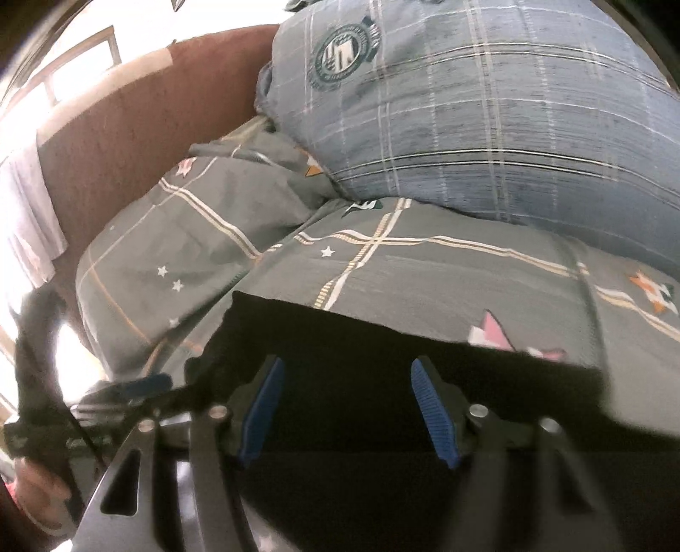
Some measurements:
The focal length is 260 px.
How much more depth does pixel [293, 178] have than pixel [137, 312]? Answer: 0.152 m
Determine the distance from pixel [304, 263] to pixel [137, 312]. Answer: 0.225 m
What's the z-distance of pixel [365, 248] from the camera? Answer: 0.294 m
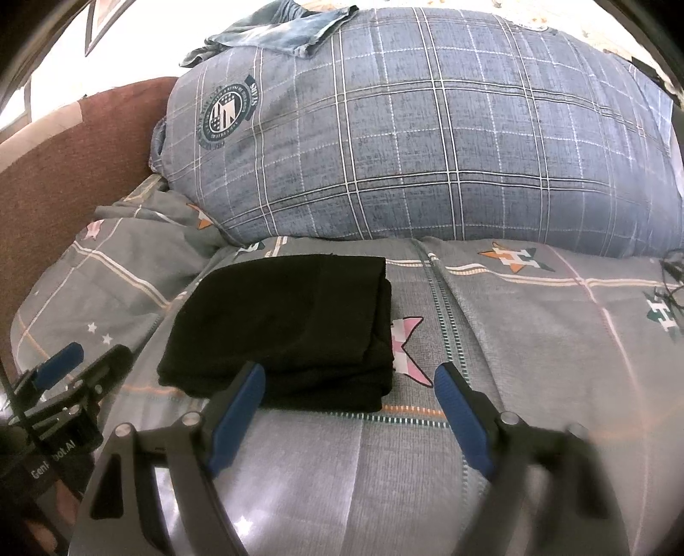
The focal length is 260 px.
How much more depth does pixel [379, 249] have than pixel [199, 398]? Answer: 0.177 m
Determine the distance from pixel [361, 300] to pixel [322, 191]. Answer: 0.264 m
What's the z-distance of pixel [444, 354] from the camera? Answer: 0.202 m
